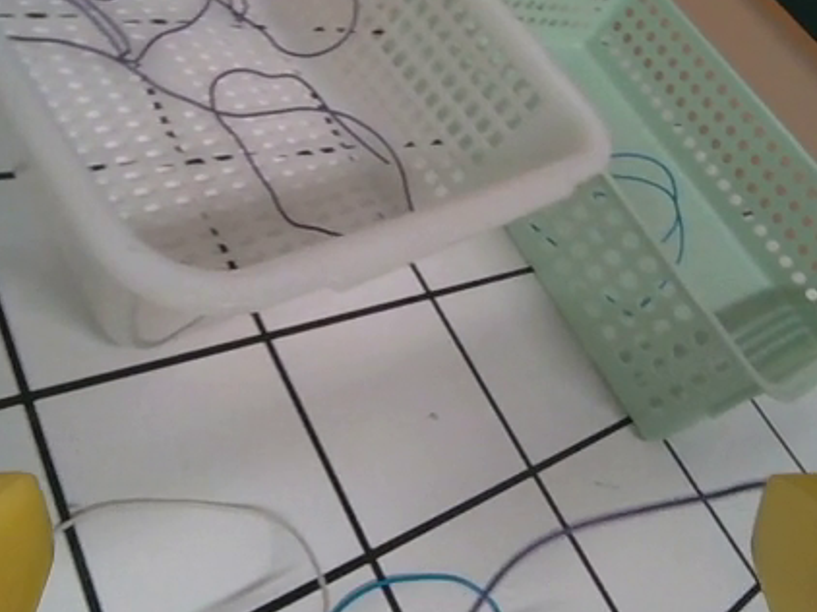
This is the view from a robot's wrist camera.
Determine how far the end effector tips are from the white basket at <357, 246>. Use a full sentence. From the end effector fingertips to the white basket at <357, 246> it is 15.3 cm.
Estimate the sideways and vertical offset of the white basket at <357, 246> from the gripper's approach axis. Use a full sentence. The alignment correction needed for the white basket at <357, 246> in the end effector's frame is 1.3 cm to the left and 4.0 cm down.
